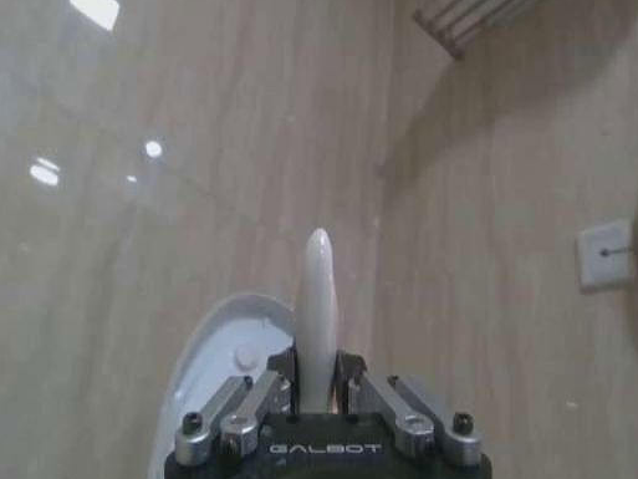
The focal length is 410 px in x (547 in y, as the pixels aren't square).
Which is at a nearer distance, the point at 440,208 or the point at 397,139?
the point at 440,208

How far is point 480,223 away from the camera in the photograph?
987mm

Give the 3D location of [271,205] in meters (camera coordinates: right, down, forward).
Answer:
(-0.124, -0.064, 1.014)

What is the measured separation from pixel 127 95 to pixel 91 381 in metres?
0.438

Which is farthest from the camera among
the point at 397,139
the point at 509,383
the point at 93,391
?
the point at 397,139

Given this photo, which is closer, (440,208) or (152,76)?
(152,76)

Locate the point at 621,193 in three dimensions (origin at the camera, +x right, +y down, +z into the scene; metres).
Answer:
(0.549, -0.063, 0.758)

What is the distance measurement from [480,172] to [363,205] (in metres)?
0.345

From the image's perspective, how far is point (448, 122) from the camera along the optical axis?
114.3 cm

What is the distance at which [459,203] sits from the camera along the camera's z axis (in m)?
1.050

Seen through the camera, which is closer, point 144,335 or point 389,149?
point 144,335

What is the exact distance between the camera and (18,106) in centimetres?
68.6

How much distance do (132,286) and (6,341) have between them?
207 mm

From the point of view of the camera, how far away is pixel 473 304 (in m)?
0.947

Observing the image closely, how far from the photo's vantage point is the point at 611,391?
0.700 meters

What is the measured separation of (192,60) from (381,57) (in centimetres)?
71.0

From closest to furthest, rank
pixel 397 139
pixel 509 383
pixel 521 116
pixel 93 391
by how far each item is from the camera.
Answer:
pixel 93 391
pixel 509 383
pixel 521 116
pixel 397 139

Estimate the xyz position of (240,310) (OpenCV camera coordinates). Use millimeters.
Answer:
(-130, 86, 645)

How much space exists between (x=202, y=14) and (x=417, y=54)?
0.699 metres

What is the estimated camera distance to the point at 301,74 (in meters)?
1.151

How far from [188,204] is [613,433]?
0.847 metres

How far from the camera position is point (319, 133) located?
3.812ft

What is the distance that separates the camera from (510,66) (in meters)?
1.025
